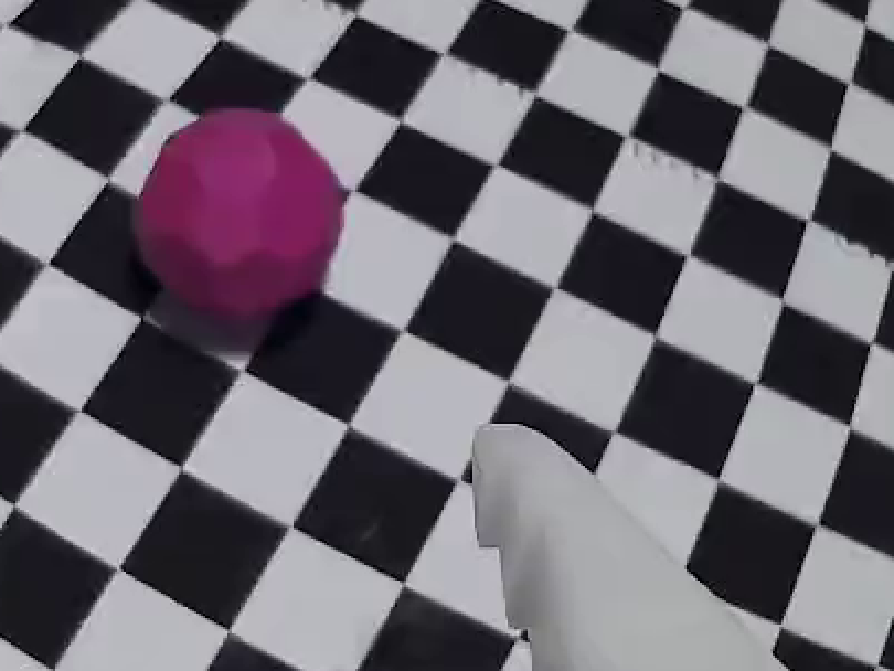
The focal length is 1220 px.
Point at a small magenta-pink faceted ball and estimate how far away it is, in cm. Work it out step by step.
Position in the image: (243, 201)
Opposite edges: (205, 312), (276, 115)
Span in pixels = sqrt((276 - 205)^2 + (312 - 115)^2) = 209 px
Real span: about 3.3 cm
Distance = focal length * real span / span in pixels = 1220 * 3.3 / 209 = 19.3 cm
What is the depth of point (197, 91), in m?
0.230
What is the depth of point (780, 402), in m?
0.205
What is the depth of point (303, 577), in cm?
18.4
